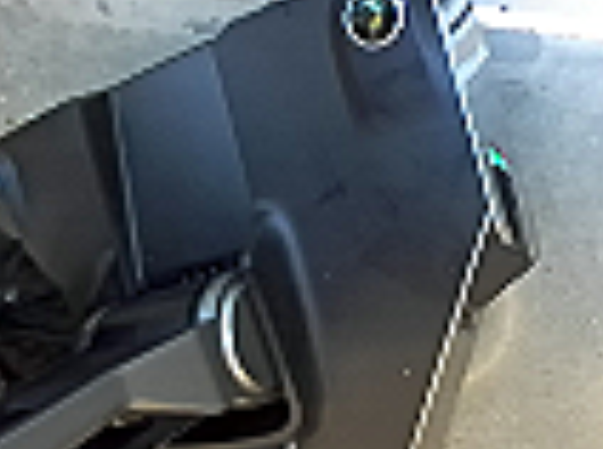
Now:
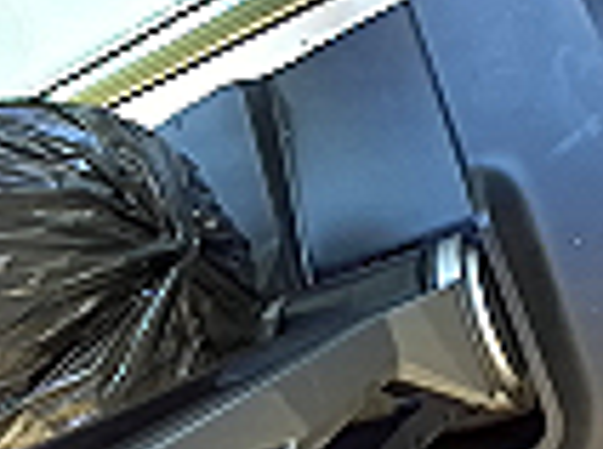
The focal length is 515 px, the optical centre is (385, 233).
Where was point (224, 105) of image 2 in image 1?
[62, 121]
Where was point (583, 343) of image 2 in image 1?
[322, 355]
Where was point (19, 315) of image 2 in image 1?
out of view
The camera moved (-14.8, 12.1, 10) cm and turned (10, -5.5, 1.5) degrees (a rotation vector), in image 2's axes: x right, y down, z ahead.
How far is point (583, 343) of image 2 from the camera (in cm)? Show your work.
Same point in image 1: (322, 355)
Lens distortion: small
Without the rotation = (322, 355) rotated by (-10, 5.5, -1.5) degrees = (374, 455)
Parallax in x = 374 − 583 = -209 px
Pixels from centre = 374 − 385 = -11 px
Depth = (focal length × move right − pixels from centre × move ahead) ÷ parallax = (515 × (-14.8) − (-11) × 10) ÷ (-209) = (-7622 − (-110)) ÷ (-209) = -7512 ÷ (-209) = 35.9 cm
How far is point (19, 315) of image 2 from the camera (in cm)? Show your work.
Same point in image 1: out of view, so can't triangulate
Estimated depth ≈ 24.7 cm
